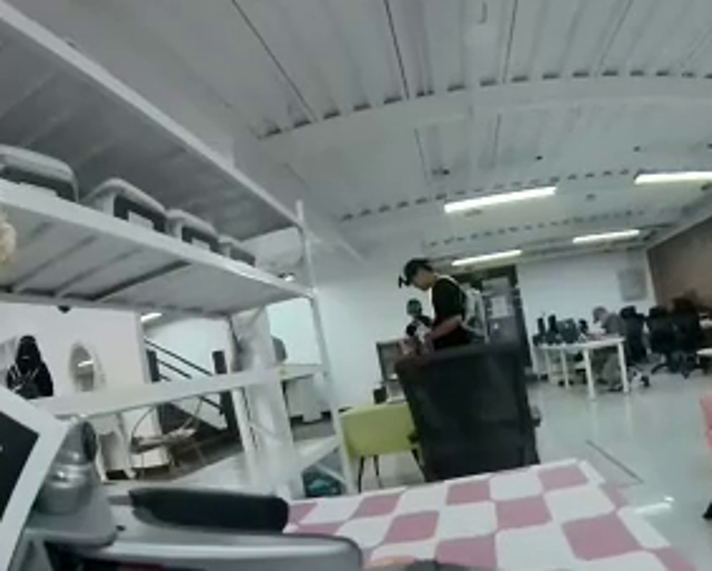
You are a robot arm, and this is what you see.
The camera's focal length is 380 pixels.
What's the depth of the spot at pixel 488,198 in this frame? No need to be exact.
395 cm.
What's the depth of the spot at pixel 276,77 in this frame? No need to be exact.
264 cm.
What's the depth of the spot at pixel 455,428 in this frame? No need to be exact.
141 cm.
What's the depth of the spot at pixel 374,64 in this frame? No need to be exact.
261 cm.
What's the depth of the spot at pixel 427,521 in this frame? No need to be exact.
43 cm.
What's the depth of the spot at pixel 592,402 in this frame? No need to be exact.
372 cm.
